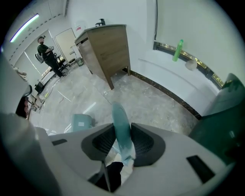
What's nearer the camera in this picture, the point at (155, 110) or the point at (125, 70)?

The point at (155, 110), I think.

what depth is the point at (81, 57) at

165.7 cm.

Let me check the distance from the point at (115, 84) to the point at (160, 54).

They're about 73.9 cm apart.

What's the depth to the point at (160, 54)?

The depth is 48.5 cm.

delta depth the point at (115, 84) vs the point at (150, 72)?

Looks like 22.8 cm.

